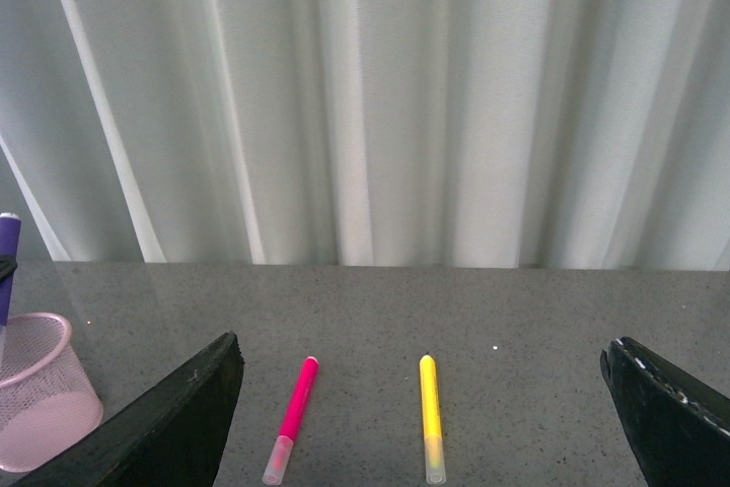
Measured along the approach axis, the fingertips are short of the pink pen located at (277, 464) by 0.147 m.
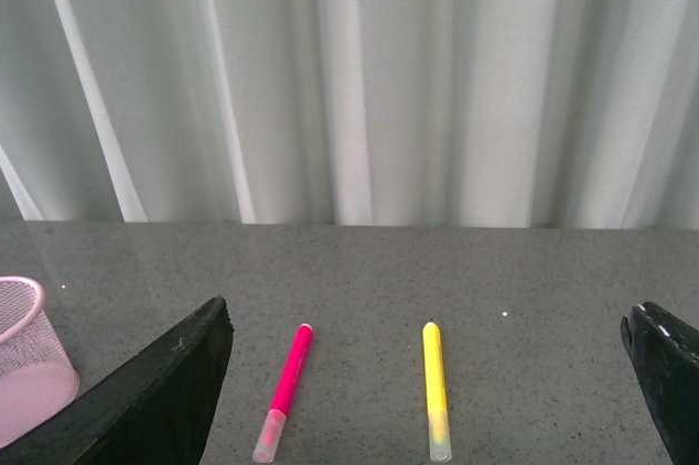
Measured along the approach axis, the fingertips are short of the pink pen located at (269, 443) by 0.146 m.
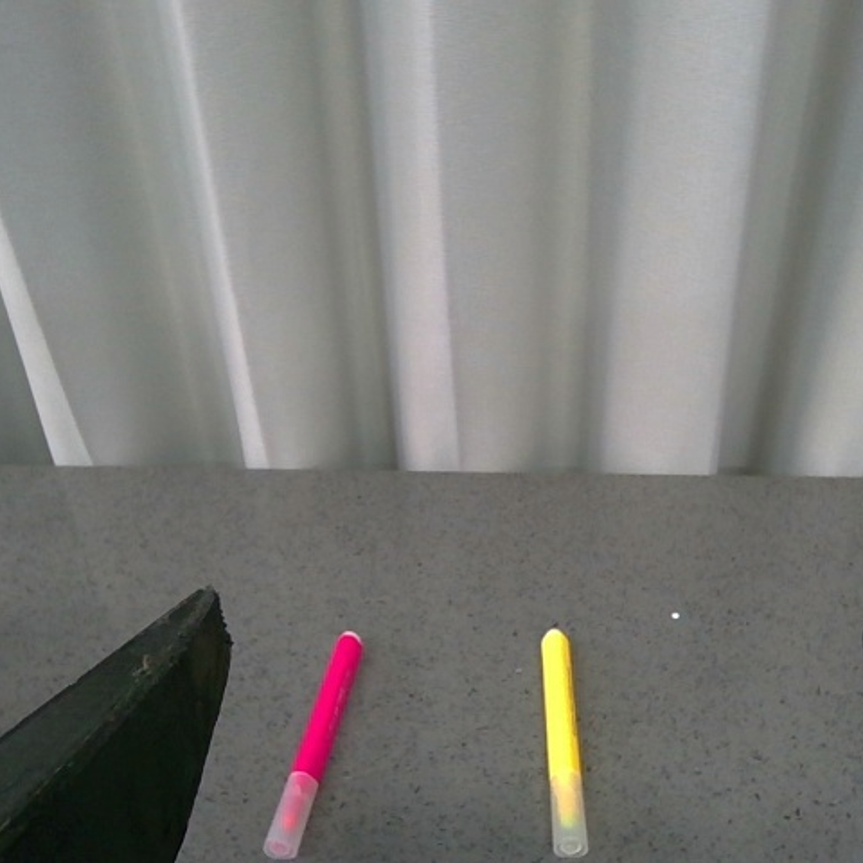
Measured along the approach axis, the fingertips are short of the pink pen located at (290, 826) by 0.146 m.
